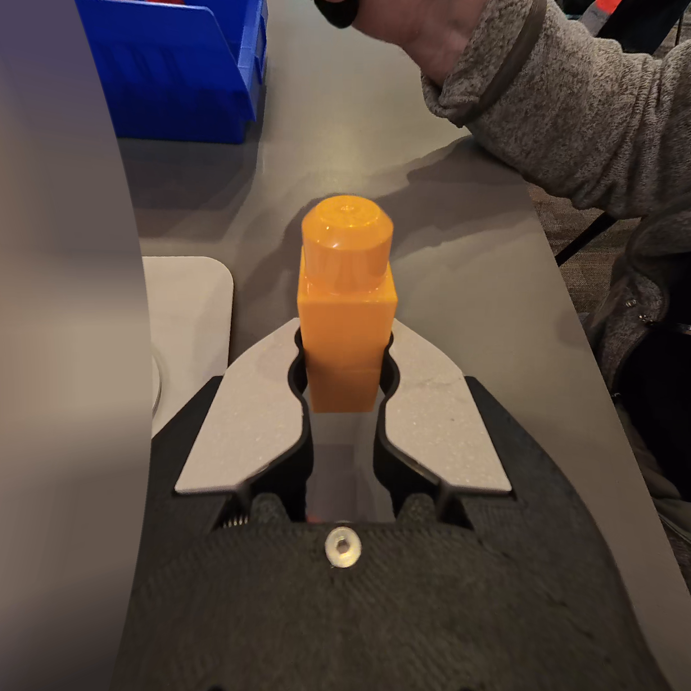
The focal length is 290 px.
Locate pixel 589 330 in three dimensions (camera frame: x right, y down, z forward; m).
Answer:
(0.283, -0.017, 0.336)

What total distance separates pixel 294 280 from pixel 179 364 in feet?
0.354

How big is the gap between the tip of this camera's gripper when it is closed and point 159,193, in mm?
247

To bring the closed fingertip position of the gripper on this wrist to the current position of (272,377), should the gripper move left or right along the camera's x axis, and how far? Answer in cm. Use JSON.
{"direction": "left", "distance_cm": 2.3}

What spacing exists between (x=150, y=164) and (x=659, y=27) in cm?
290.4

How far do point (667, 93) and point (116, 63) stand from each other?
448mm

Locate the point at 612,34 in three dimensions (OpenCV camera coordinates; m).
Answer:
(1.470, -1.718, 1.599)

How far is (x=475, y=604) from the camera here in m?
0.043

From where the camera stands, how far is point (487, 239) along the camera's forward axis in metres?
0.278

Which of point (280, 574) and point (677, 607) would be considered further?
point (677, 607)

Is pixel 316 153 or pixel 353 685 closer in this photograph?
pixel 353 685

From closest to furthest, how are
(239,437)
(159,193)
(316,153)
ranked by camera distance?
(239,437)
(159,193)
(316,153)

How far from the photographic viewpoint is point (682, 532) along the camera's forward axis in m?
0.199

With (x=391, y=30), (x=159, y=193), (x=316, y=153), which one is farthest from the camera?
(x=316, y=153)

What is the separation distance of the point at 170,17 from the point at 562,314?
374 millimetres

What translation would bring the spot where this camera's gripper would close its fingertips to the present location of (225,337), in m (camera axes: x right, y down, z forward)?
(-0.090, 0.005, 0.073)

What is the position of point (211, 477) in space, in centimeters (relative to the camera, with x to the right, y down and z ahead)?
(-2.9, 2.9, 6.4)

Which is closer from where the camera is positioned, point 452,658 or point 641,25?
point 452,658

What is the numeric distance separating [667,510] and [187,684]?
0.332 metres

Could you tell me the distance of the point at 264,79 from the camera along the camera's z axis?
34.3 centimetres

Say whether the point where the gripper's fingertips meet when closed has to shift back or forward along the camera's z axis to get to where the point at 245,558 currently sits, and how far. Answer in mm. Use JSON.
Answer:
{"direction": "back", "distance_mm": 95}

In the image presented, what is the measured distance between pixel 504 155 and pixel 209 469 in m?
0.381

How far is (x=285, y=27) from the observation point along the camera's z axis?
0.390 metres

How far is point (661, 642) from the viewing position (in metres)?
0.170

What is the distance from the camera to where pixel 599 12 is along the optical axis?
0.966m

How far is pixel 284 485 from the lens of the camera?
71 millimetres

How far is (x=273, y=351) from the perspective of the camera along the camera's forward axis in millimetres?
103
